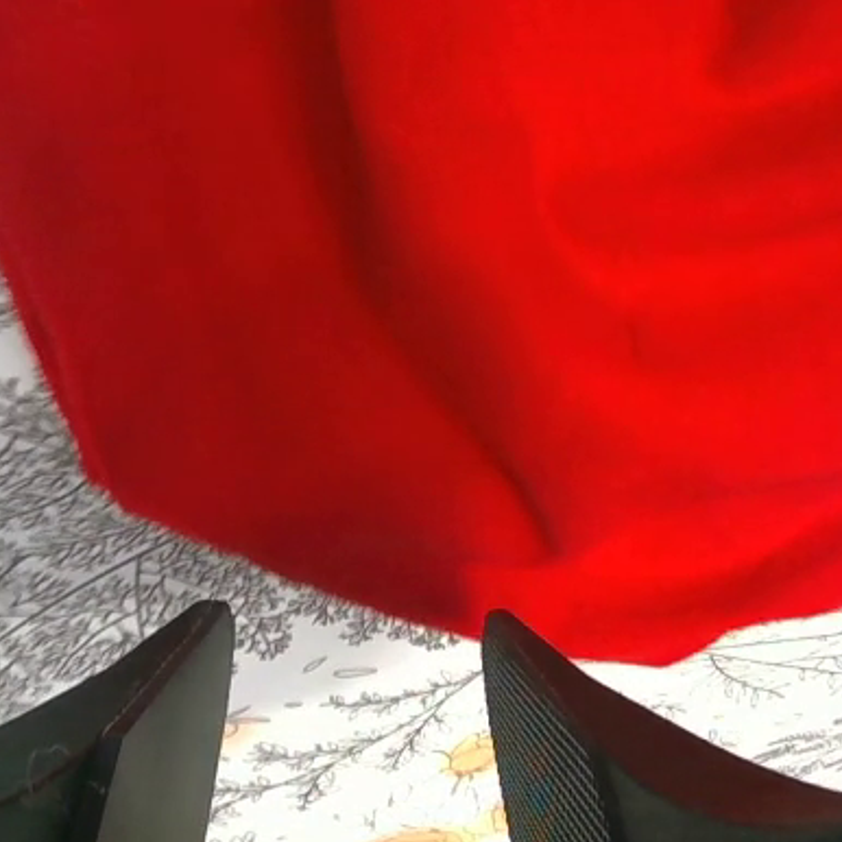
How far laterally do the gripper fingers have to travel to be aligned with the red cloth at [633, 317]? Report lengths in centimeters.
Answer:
right: 4.3
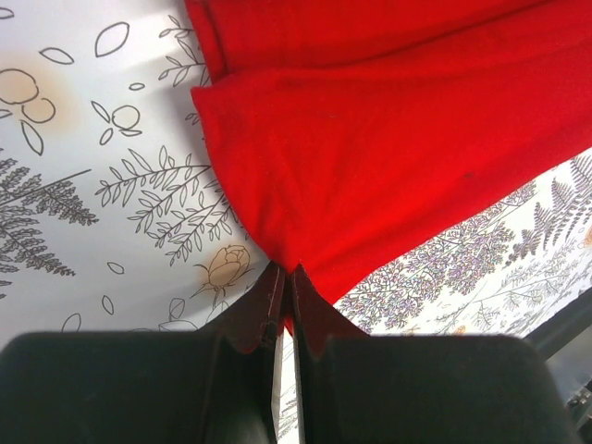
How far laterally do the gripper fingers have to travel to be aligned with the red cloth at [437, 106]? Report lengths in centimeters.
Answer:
right: 6.5
